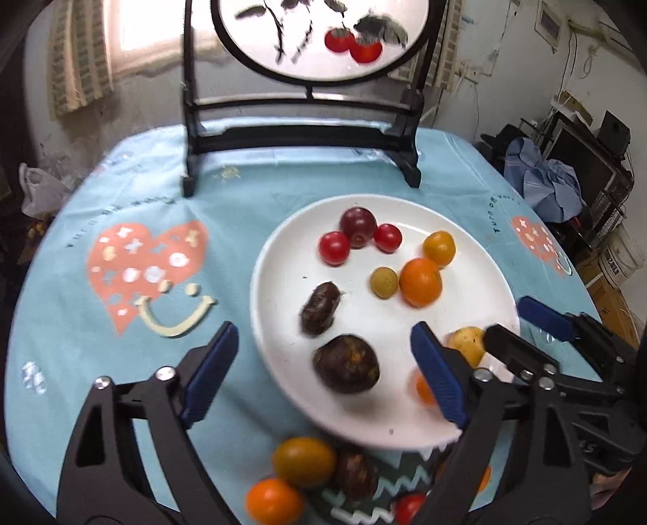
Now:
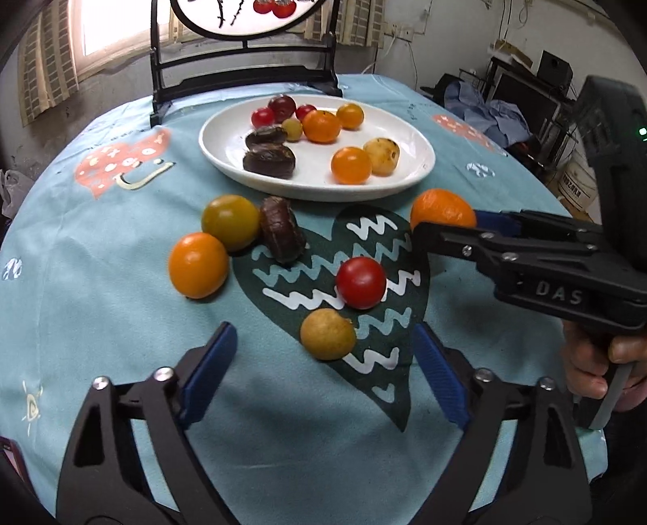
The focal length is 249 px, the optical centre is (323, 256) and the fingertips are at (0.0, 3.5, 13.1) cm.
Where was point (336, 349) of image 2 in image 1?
out of view
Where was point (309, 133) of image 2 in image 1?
[403, 289]
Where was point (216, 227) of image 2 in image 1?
[291, 476]
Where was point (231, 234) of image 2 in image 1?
[305, 473]
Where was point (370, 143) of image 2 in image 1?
[466, 334]
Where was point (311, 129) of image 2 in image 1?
[407, 285]
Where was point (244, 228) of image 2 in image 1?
[318, 468]
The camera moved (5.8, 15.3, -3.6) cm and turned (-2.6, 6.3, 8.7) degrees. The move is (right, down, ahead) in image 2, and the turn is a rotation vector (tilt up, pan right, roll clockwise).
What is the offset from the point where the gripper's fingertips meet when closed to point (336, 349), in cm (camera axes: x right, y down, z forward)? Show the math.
Same point in image 1: out of view, so can't triangulate
Depth by eye: about 11.5 cm
Right of the camera: about 0.6 cm
Down from the camera: about 4.5 cm
From the fingertips = (right, down, depth) - fingertips = (0.6, 4.5, 11.5) - (0.0, 3.5, 13.1) = (0.6, 1.0, -1.6) cm
Between the fingers? yes
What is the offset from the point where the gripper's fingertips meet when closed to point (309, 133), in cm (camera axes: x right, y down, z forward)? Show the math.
Same point in image 1: (403, 289)
Lens distortion: too large to triangulate
Depth by eye: about 25.5 cm
Right of the camera: about -1.6 cm
Down from the camera: about -13.8 cm
From the fingertips = (right, down, depth) - fingertips = (-1.6, -13.8, 25.5) - (0.0, 3.5, 13.1) = (-1.6, -17.3, 12.4) cm
Between the fingers? no
